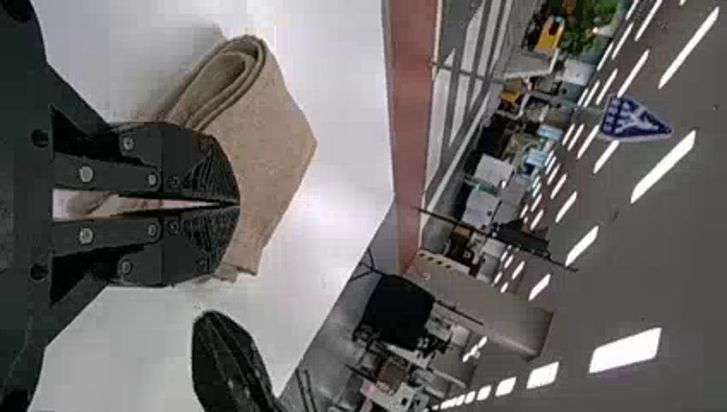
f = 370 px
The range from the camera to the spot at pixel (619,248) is 446.5 cm.
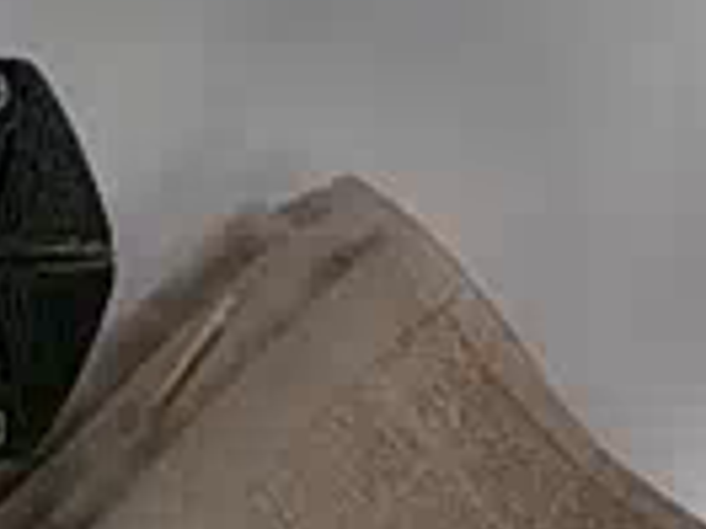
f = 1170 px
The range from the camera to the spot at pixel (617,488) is 27.6 cm.
